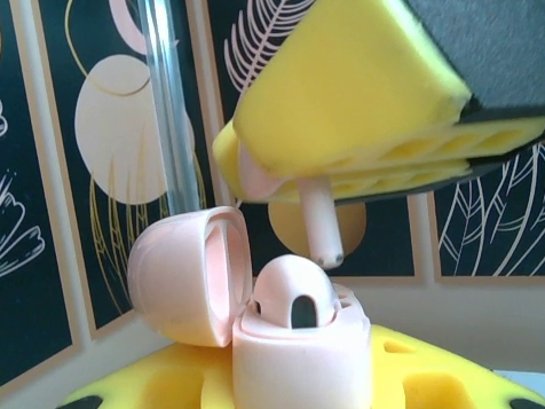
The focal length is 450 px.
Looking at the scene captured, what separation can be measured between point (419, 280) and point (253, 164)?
0.69 m

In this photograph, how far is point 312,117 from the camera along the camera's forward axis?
77 millimetres

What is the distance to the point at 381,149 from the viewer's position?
0.256 feet

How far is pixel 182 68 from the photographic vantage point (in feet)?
2.72

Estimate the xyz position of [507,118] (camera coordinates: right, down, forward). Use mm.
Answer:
(42, -15, 77)

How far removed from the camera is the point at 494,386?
0.213ft

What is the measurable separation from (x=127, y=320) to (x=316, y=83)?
0.74m

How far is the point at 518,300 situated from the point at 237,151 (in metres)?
0.71

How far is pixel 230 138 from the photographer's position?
92 mm

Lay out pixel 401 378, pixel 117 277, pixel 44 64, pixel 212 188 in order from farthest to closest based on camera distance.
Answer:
pixel 212 188 > pixel 117 277 > pixel 44 64 > pixel 401 378

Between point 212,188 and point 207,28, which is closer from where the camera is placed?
point 207,28

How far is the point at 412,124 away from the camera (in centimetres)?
7.1

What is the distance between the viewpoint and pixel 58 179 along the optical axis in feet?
2.10

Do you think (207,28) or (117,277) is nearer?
(117,277)

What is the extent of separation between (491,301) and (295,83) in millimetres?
713

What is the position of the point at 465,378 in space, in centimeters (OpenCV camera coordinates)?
(2.9, 2.6, 6.7)

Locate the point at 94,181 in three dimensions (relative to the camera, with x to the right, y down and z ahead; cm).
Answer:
(-26.8, -3.5, 69.6)

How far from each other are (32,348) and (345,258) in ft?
1.54

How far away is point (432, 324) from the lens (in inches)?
28.59

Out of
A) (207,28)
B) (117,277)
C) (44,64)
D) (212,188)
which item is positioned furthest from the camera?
(212,188)

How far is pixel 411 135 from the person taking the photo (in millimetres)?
73

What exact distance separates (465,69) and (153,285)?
0.196 ft

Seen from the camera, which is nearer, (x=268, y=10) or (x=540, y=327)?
(x=540, y=327)
